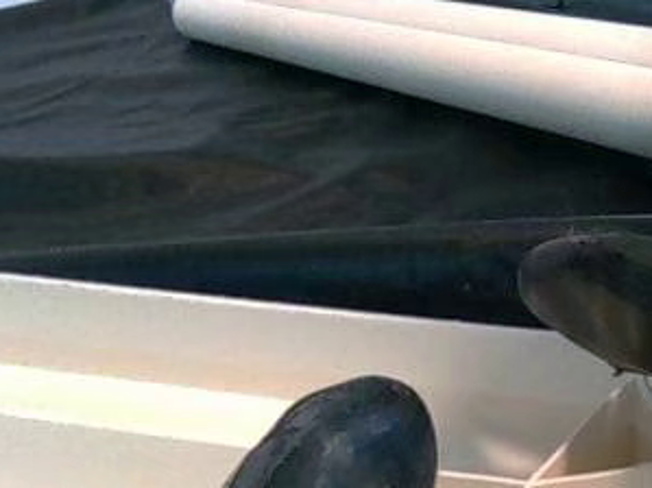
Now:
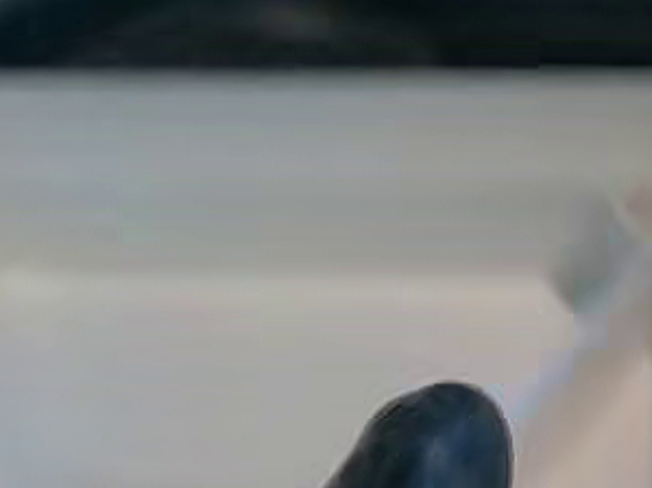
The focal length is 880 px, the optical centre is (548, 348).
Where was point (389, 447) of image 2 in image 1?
on the gripper
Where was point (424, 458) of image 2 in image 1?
on the gripper
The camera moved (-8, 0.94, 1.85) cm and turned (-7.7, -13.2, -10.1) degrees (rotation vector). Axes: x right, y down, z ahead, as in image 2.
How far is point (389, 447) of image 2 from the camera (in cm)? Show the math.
In image 1: it moves with the camera, so can't triangulate
Depth ≈ 7.9 cm
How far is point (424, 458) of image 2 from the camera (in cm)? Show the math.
In image 1: it moves with the camera, so can't triangulate
Depth ≈ 7.8 cm
